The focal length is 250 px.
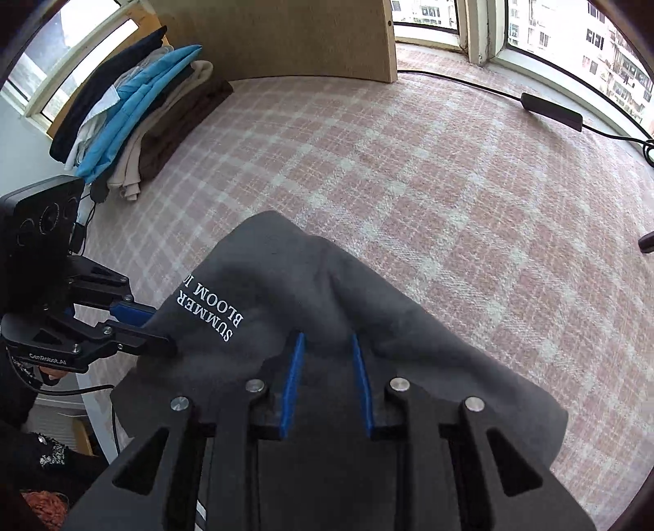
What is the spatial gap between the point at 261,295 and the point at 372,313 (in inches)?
2.45

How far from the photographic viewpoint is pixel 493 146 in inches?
5.83

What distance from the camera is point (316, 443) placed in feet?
0.352

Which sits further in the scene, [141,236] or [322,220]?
[141,236]

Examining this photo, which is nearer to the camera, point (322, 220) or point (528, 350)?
point (528, 350)

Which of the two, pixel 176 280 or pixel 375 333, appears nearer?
pixel 375 333

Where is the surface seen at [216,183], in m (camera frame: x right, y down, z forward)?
(-0.117, -0.095, 0.236)

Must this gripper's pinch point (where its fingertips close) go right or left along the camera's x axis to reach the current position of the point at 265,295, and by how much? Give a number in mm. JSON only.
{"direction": "left", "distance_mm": 35}

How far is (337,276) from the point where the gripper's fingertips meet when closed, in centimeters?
3.5

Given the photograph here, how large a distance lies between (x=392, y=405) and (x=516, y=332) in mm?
93

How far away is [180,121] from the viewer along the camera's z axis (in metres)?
0.277

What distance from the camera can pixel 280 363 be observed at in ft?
0.301

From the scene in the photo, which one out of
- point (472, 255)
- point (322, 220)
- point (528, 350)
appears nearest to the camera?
point (528, 350)

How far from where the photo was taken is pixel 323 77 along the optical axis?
247 mm

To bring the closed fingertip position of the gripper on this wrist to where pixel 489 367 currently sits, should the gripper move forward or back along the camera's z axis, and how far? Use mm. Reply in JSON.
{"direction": "back", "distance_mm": 29}

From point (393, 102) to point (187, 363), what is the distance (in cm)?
27.7

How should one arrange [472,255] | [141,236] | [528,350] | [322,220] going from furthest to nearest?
[141,236], [322,220], [472,255], [528,350]

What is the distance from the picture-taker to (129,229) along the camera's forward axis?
28.6 cm

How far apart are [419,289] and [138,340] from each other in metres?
0.174

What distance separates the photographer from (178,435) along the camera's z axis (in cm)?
5.1

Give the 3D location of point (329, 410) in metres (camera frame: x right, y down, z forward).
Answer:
(0.002, 0.070, 0.116)

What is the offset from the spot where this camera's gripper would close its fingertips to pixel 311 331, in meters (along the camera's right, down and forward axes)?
(-0.009, -0.006, 0.001)

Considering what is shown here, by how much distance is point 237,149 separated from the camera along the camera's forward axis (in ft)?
0.805

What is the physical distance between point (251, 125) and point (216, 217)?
0.431 ft

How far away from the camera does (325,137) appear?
8.06 inches

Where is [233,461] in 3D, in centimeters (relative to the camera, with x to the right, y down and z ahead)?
(-2.3, 4.6, 4.5)

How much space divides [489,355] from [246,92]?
1.405 feet
